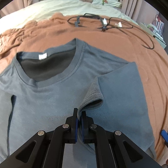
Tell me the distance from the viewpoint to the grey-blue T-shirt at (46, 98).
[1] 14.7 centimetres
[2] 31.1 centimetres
[1]
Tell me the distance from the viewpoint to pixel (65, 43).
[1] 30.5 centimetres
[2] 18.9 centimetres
[2]
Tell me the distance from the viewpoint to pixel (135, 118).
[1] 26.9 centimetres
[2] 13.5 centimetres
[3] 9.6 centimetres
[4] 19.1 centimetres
[2]
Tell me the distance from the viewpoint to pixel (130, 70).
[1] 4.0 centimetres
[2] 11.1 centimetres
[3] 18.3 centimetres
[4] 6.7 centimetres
[3]
